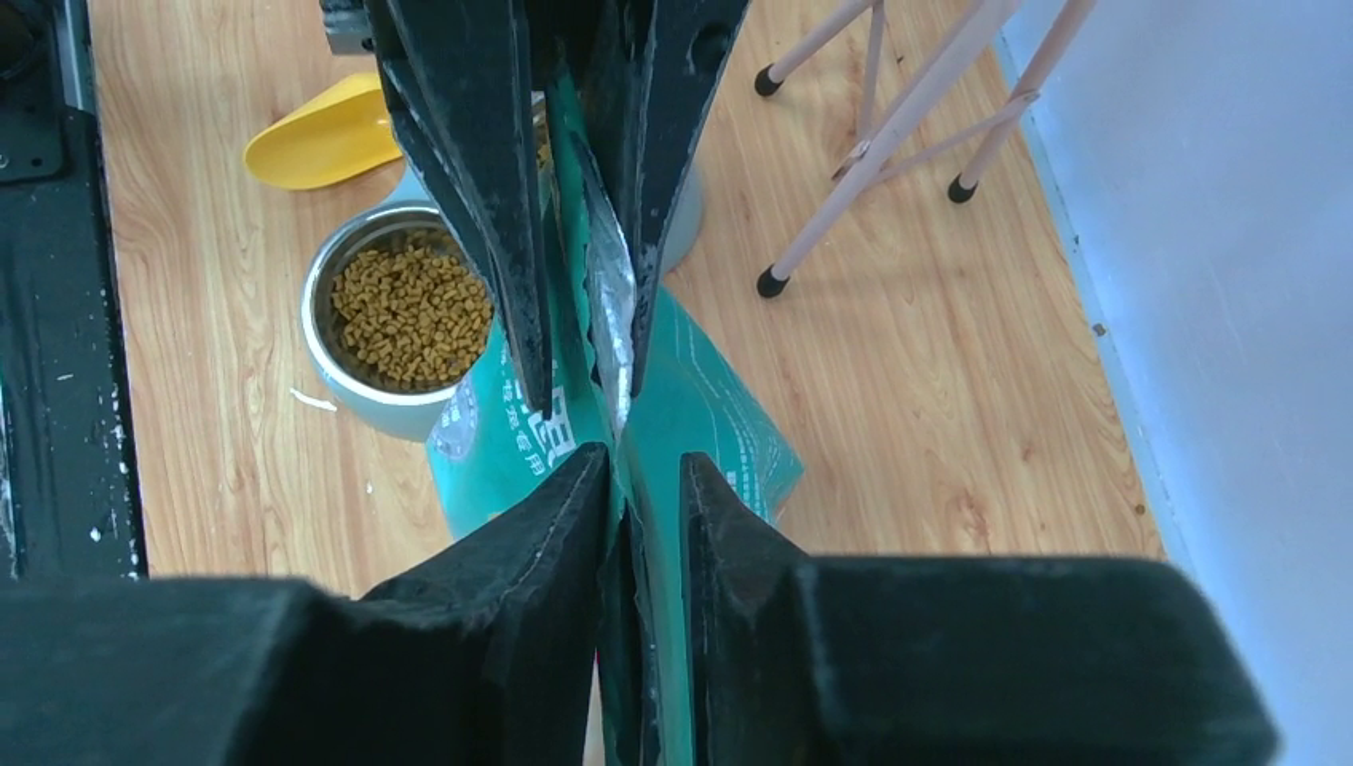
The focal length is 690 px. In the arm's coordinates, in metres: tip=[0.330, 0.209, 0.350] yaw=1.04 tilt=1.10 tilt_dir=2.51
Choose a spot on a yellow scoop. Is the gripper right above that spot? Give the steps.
Yellow scoop: at (326, 142)
Spot straight below the gripper: (572, 508)
Gap right in the image ≈ -0.175 m
Gap up in the image ≈ 0.241 m
Image right, in the arm's axes = (cos(yaw), sin(yaw)) = (cos(1.04), sin(1.04)) = (0.506, 0.862)
Image up, in the arm's axes = (-sin(yaw), cos(yaw)) = (-0.862, 0.506)
Move = gap right × image right + gap up × image up = -0.175 × (0.506, 0.862) + 0.241 × (-0.862, 0.506) = (-0.296, -0.029) m
Target = tip + move = (0.330, 0.209) + (-0.296, -0.029) = (0.034, 0.180) m
Length of the move = √((-0.296)² + (-0.029)²) = 0.297 m
Lined up (within 0.02 m)? 0.297 ≥ 0.02, so no
